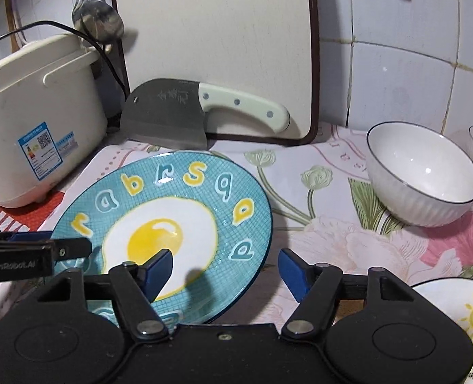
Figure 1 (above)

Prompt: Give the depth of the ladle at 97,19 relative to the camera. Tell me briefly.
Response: 0.251 m.

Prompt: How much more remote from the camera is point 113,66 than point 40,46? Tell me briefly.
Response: 0.125 m farther.

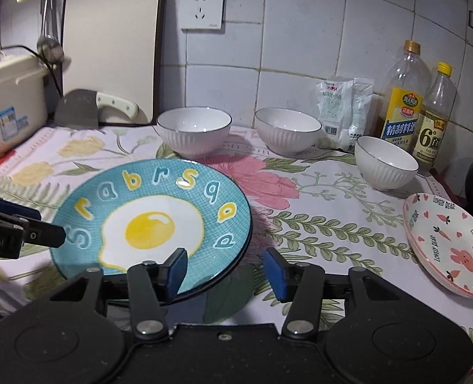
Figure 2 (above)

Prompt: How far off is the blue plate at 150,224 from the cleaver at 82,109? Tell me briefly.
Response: That's roughly 0.399 m.

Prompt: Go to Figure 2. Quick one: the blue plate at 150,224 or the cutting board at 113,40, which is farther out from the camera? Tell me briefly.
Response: The cutting board sits farther back.

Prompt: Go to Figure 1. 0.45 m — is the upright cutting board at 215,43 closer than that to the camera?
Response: yep

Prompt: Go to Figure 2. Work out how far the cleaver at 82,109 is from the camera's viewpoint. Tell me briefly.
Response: Estimated at 0.474 m.

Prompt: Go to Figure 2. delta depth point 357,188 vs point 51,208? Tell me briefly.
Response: Around 0.095 m deeper.

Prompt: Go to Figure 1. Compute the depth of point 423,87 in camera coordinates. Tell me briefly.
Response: The depth is 0.247 m.

